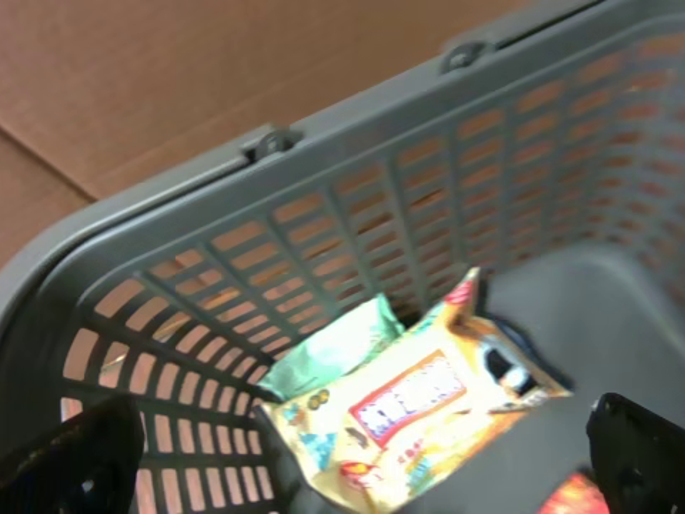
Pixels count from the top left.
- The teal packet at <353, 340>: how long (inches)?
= 4.7
